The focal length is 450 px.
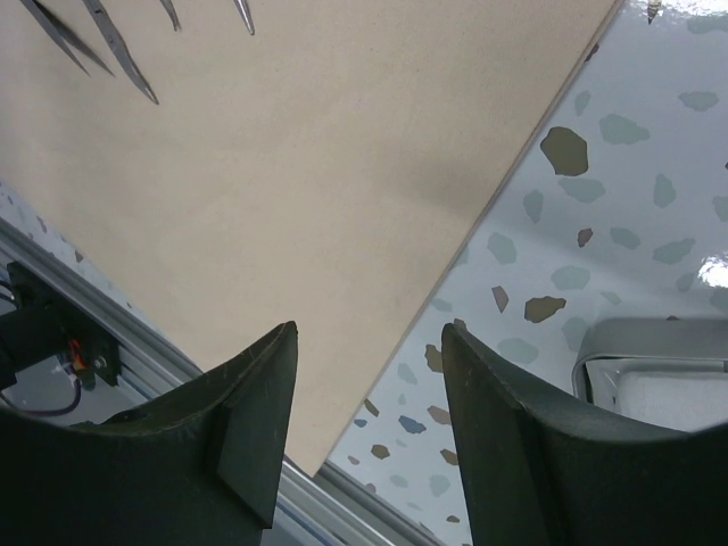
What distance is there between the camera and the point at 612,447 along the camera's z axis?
4.5cm

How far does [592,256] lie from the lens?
18.5cm

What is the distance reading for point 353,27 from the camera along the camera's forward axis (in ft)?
0.651

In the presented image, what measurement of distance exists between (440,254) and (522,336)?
56 mm

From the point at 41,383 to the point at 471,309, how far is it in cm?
66.5

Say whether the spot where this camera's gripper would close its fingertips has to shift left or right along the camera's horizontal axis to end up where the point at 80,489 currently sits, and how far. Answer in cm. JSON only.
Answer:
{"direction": "left", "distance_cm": 2.8}

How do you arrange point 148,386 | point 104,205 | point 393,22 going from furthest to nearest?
point 148,386, point 104,205, point 393,22

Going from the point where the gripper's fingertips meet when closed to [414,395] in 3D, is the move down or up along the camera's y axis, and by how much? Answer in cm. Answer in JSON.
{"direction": "down", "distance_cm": 5.1}

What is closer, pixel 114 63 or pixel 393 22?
pixel 393 22

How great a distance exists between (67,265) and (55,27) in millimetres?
253

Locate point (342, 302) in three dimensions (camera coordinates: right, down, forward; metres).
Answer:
(-0.018, 0.013, 0.268)

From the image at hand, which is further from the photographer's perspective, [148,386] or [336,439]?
[148,386]

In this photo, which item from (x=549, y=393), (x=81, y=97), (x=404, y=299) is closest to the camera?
(x=549, y=393)

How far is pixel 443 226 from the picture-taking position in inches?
8.40

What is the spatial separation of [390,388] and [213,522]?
0.209 m

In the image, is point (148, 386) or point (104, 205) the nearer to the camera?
point (104, 205)

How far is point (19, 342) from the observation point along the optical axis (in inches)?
17.94

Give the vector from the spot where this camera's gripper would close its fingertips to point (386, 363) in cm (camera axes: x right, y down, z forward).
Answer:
(0.9, 3.2, 12.0)

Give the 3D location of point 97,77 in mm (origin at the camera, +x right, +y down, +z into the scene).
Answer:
(-195, -143, 312)

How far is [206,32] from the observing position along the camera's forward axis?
0.800ft

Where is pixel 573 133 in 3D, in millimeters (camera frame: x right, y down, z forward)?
(77, -56, 171)

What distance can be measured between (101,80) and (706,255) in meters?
0.370

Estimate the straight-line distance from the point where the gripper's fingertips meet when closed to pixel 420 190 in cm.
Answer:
9.0

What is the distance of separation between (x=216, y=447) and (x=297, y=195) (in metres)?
0.197

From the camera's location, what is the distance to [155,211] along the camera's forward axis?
0.337m

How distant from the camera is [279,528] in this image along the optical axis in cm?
42.3

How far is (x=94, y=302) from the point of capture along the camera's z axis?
473 millimetres
